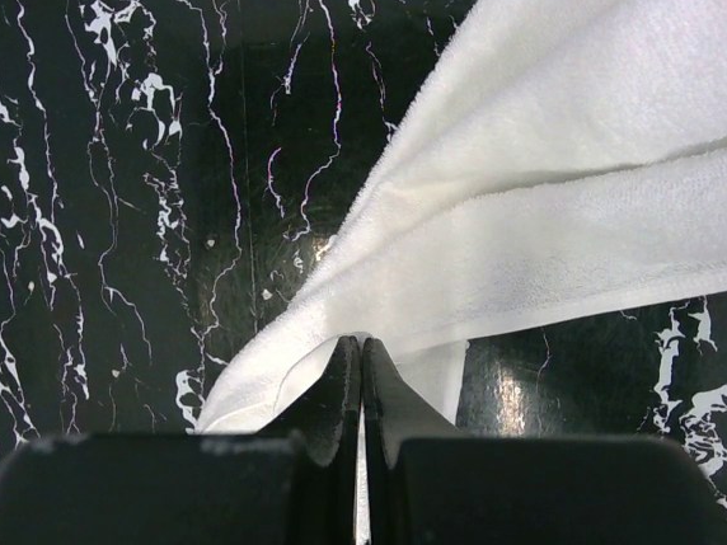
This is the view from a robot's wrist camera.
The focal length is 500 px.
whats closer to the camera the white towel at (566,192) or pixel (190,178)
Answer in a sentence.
Of the white towel at (566,192) and pixel (190,178), the lower depth value goes to the white towel at (566,192).
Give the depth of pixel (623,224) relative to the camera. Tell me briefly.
Pixel (623,224) appears at a camera distance of 20.2 cm.
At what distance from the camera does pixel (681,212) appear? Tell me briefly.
Pixel (681,212) is at a depth of 18.4 cm.
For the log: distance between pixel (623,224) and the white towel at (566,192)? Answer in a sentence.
The distance of pixel (623,224) from the white towel at (566,192) is about 2.7 cm.
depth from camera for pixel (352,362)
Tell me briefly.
The camera is separated from pixel (352,362) by 12.1 cm.
